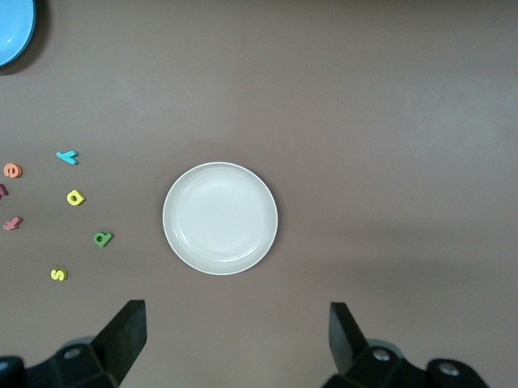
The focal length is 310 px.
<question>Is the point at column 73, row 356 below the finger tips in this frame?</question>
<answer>Yes.</answer>
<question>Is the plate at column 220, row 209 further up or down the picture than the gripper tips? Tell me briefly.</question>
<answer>In the picture, the plate at column 220, row 209 appears further up.</answer>
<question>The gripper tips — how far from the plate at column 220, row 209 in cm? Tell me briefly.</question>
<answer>Looks like 39.9 centimetres.</answer>
